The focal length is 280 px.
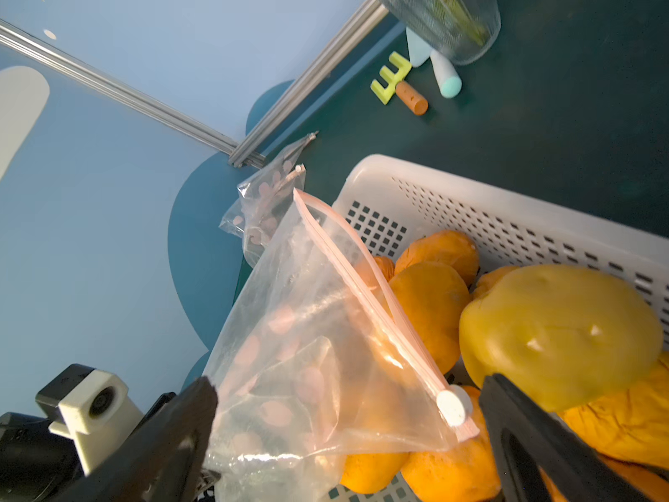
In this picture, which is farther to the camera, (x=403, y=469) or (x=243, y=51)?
(x=243, y=51)

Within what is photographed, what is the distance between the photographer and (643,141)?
19.9 cm

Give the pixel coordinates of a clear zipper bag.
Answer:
(310,339)

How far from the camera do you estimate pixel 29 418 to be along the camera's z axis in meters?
0.261

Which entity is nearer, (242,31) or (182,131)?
(242,31)

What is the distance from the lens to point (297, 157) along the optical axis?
66.3cm

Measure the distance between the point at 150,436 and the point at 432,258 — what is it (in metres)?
0.225

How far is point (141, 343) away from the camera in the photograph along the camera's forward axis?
71.7 centimetres

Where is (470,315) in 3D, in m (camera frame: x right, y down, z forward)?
(0.080, 0.035, 0.164)

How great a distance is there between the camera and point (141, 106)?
73.9 cm

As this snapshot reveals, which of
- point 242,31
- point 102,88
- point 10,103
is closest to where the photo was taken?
point 242,31

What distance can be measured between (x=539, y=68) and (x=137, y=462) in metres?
0.392

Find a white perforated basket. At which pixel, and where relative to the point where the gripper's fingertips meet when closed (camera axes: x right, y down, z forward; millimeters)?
(505, 195), offset (103, -78, 73)

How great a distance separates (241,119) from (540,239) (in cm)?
78.9

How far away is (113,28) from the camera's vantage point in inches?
22.78

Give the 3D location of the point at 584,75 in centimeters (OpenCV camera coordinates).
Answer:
(22.5, -14.8, 24.0)

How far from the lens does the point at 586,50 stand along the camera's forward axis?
0.243m

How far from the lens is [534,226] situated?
162 mm

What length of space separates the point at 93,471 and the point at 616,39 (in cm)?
40.0
